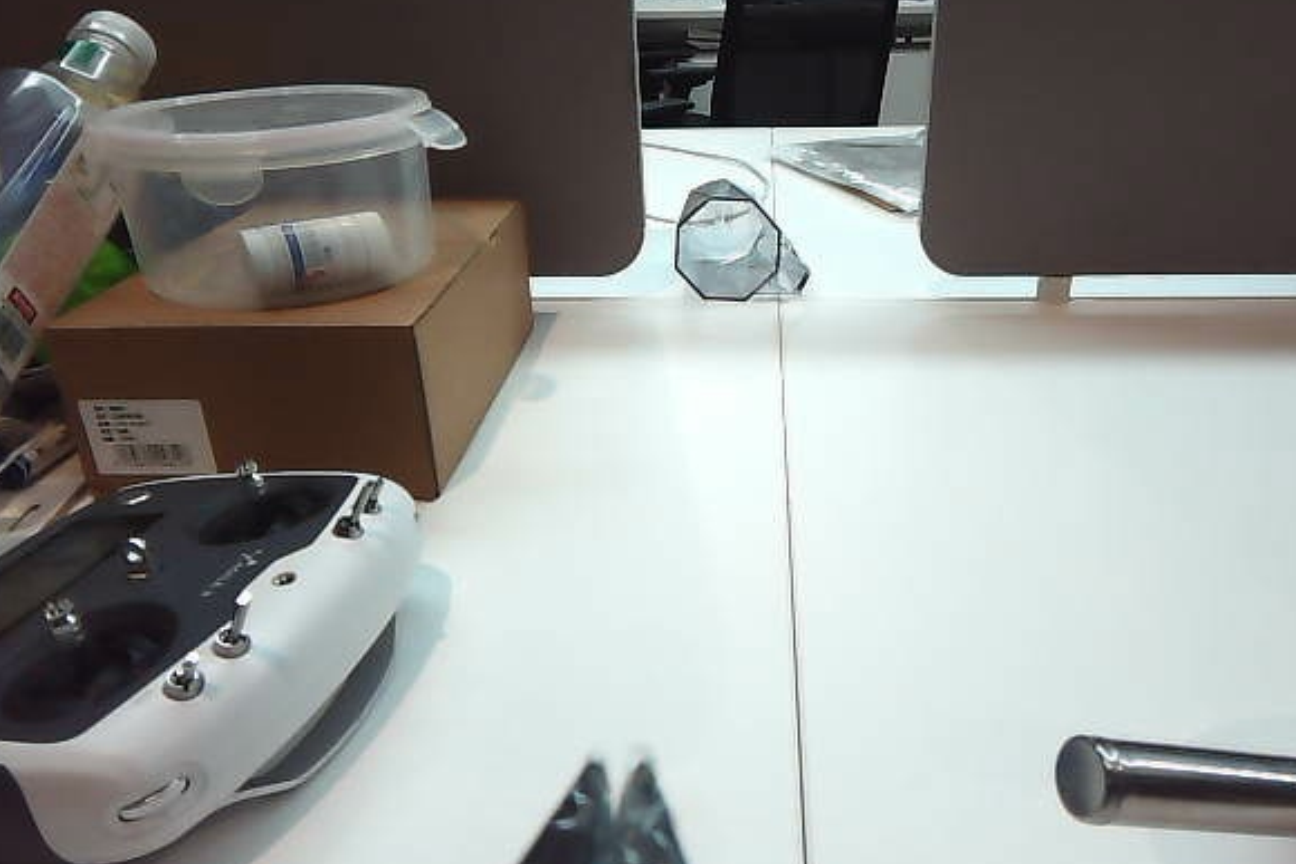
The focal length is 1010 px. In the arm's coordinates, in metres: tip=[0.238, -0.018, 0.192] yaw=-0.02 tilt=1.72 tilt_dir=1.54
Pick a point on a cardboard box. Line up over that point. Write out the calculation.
Cardboard box: at (300, 340)
Where the gripper would land: below the image
Gap right in the image ≈ -0.184 m
Gap up in the image ≈ 0.372 m
Image right, in the arm's axes = (cos(yaw), sin(yaw)) = (cos(-0.02), sin(-0.02)) = (1.000, -0.020)
Image up, in the arm's axes = (-sin(yaw), cos(yaw)) = (0.020, 1.000)
Move = gap right × image right + gap up × image up = -0.184 × (1.000, -0.020) + 0.372 × (0.020, 1.000) = (-0.177, 0.376) m
Target = tip + move = (0.238, -0.018) + (-0.177, 0.376) = (0.061, 0.358) m
Distance to move = √((-0.177)² + 0.376²) = 0.416 m
Lined up before moving (within 0.02 m)? 0.416 ≥ 0.02, so no
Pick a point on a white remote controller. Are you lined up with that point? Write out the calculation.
White remote controller: at (175, 632)
Where the gripper would land: below the image
Gap right in the image ≈ -0.162 m
Gap up in the image ≈ 0.199 m
Image right, in the arm's axes = (cos(yaw), sin(yaw)) = (cos(-0.02), sin(-0.02)) = (1.000, -0.020)
Image up, in the arm's axes = (-sin(yaw), cos(yaw)) = (0.020, 1.000)
Move = gap right × image right + gap up × image up = -0.162 × (1.000, -0.020) + 0.199 × (0.020, 1.000) = (-0.158, 0.202) m
Target = tip + move = (0.238, -0.018) + (-0.158, 0.202) = (0.080, 0.184) m
Distance to move = √((-0.158)² + 0.202²) = 0.256 m
Lined up (within 0.02 m)? 0.256 ≥ 0.02, so no
